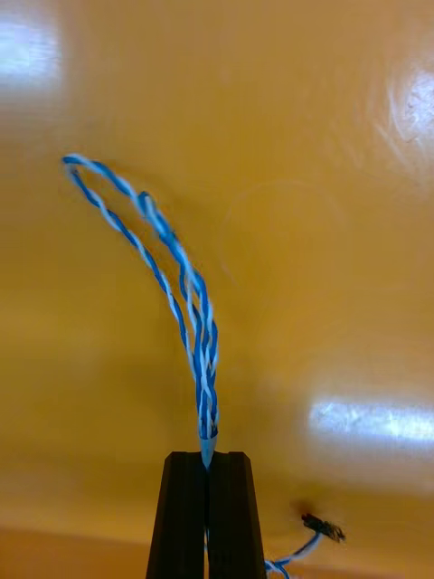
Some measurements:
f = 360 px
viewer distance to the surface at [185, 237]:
10 centimeters
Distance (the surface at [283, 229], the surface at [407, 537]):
13 centimeters
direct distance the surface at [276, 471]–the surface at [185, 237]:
9 centimeters
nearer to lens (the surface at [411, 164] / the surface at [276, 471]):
the surface at [411, 164]
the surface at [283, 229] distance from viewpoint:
9 centimeters
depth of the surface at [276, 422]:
12 centimeters
